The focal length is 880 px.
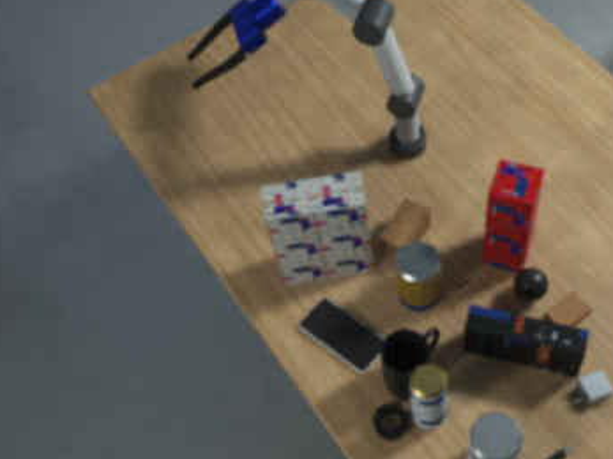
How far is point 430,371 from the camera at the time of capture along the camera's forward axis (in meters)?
1.236

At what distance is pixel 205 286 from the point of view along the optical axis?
8.442 ft

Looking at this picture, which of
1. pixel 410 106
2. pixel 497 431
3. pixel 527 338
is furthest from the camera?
pixel 410 106

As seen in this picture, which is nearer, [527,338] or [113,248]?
[527,338]

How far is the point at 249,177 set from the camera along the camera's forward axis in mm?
1634

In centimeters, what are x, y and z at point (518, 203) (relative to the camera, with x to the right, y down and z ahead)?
(31.6, -3.8, 129.2)

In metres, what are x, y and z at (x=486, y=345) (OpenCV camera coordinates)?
(0.280, 0.180, 1.343)

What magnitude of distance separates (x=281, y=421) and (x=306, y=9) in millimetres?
1074

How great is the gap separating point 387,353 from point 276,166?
458 mm

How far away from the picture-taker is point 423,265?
53.50 inches

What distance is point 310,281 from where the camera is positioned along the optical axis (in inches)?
58.87

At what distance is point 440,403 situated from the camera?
1248 mm

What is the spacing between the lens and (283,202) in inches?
52.82

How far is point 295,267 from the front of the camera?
1.452m

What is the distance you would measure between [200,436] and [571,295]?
4.092 ft

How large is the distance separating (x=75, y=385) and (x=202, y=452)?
423 mm

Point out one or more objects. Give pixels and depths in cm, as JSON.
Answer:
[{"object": "ball", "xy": [530, 285], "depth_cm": 138.0}, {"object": "can", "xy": [495, 447], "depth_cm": 118.8}, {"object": "box", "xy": [511, 214], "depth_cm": 132.1}, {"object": "block", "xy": [405, 226], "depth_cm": 147.1}]

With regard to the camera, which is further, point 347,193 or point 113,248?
point 113,248
